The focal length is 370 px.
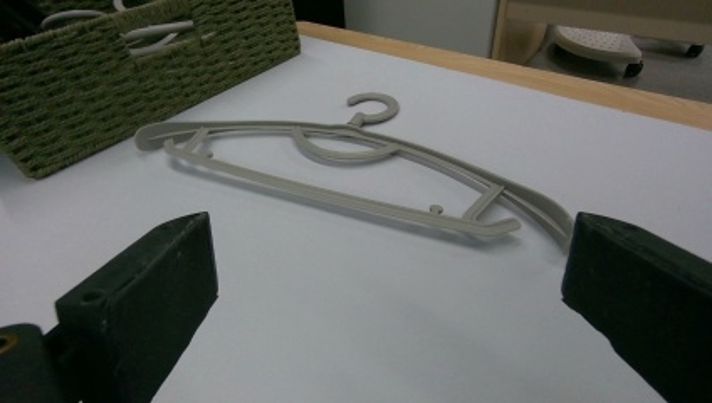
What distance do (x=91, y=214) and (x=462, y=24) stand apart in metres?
1.475

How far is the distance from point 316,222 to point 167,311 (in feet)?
0.734

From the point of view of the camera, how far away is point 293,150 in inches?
14.61

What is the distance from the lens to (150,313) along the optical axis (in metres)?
0.067

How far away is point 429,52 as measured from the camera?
0.532m

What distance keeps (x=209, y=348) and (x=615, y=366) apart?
0.234 meters

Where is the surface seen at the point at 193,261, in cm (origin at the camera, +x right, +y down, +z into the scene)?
(-3.6, 1.3, 8.2)

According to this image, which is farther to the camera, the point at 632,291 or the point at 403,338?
the point at 403,338

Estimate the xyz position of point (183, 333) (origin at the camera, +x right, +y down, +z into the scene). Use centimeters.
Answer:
(-3.7, 2.8, 7.8)

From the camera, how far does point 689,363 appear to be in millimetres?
65

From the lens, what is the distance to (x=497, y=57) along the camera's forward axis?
1.447 metres

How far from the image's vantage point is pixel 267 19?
1.608 ft

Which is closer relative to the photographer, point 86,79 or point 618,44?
point 86,79

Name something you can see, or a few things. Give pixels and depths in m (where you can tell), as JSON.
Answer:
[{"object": "basket", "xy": [126, 76], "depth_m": 0.394}, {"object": "grey hanger", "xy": [336, 195]}]

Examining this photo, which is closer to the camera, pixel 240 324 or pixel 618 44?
pixel 240 324

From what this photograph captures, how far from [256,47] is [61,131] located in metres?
0.248

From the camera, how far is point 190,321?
0.081m

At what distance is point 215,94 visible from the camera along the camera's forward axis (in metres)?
0.476
